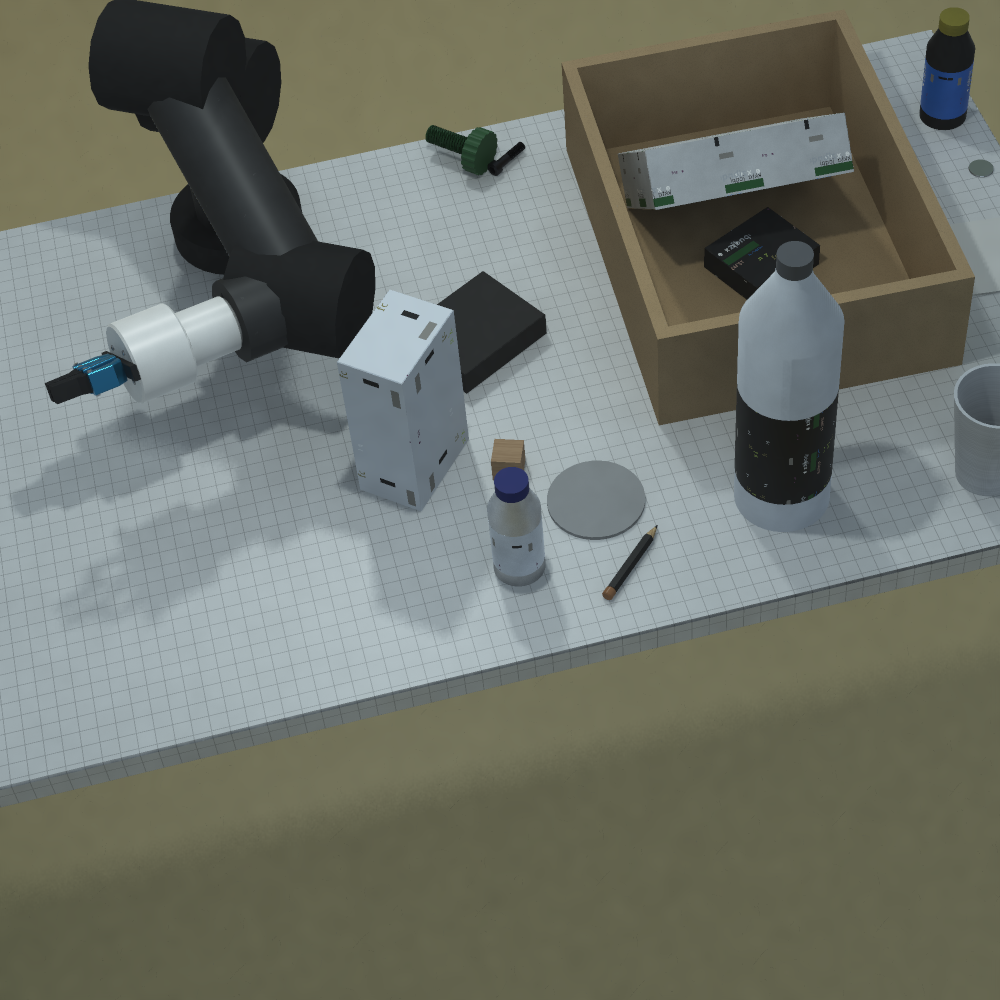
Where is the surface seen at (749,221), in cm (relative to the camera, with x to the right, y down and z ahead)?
(25.1, -28.0, 218.2)

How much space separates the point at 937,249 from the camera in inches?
80.49

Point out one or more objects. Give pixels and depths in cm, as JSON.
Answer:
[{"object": "coin", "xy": [981, 168], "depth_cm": 224.9}, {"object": "bottle", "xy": [516, 529], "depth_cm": 188.9}]

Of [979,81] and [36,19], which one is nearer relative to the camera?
[979,81]

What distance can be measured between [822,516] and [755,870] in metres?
0.797

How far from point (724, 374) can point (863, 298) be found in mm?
146

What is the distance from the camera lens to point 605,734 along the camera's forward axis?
2.783 m

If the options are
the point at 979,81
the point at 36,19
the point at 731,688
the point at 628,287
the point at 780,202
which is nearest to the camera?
the point at 628,287

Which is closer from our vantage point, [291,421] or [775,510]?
[775,510]

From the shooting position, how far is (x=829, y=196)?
2.237m

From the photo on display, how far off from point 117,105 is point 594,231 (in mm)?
508

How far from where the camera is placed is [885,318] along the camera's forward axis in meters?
2.010

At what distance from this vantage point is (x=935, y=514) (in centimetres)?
197.4

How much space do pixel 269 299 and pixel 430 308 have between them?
0.149 m

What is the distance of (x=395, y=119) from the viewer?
3552 millimetres

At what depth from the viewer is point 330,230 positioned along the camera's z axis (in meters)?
2.259

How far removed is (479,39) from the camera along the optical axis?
3.665 meters

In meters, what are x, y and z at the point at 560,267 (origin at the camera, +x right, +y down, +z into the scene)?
(0.061, -0.236, 2.203)
